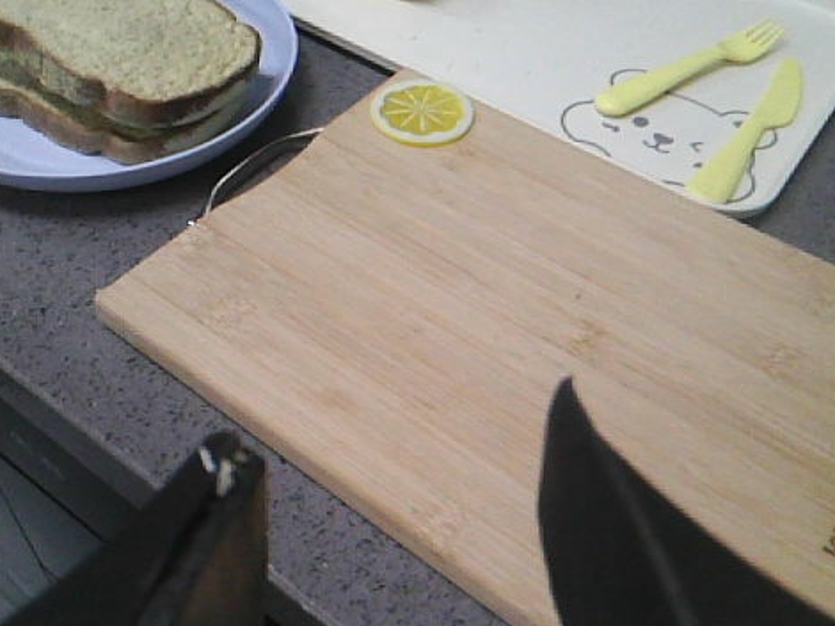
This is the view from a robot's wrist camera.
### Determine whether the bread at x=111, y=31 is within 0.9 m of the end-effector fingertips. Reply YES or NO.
YES.

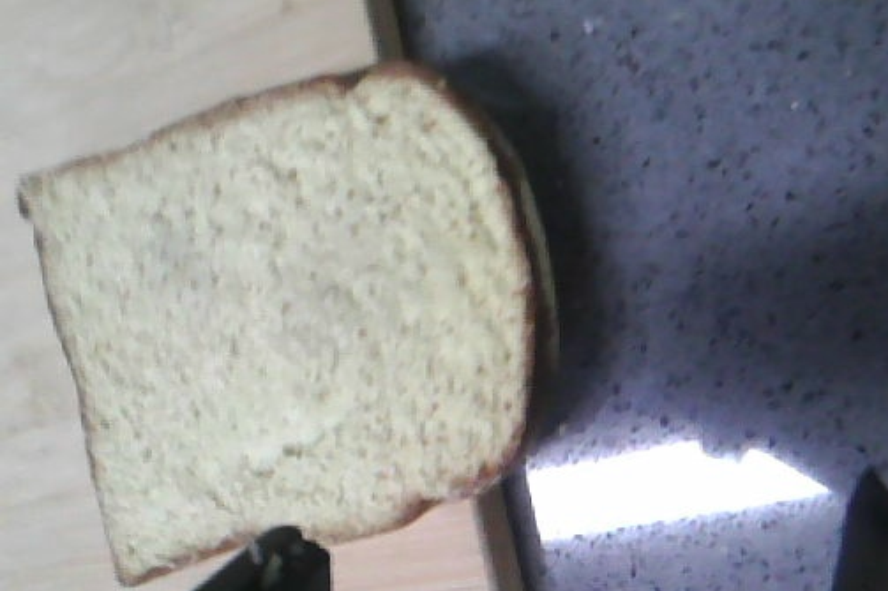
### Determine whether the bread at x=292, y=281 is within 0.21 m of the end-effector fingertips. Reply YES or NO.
YES.

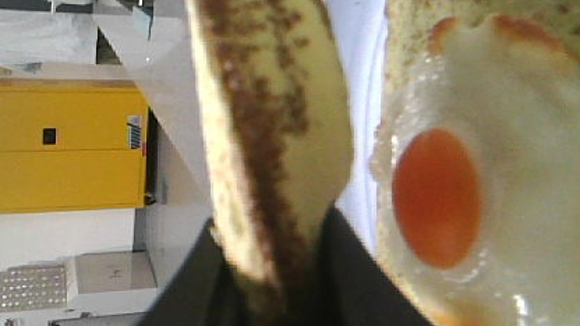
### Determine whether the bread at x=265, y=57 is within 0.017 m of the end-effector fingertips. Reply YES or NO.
NO.

